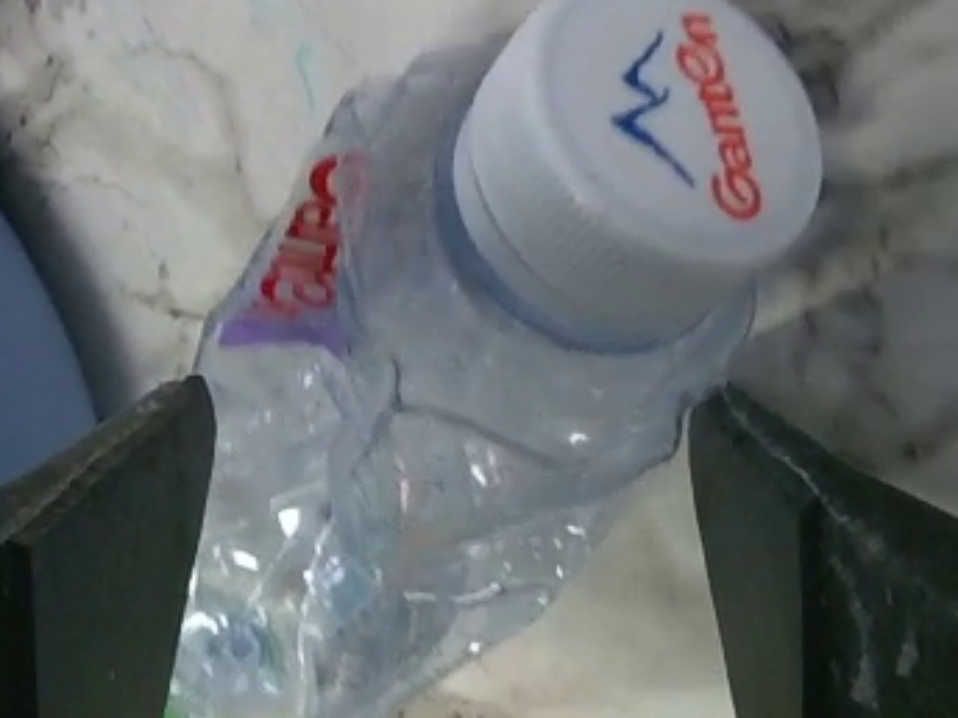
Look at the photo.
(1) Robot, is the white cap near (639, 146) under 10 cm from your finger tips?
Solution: Yes
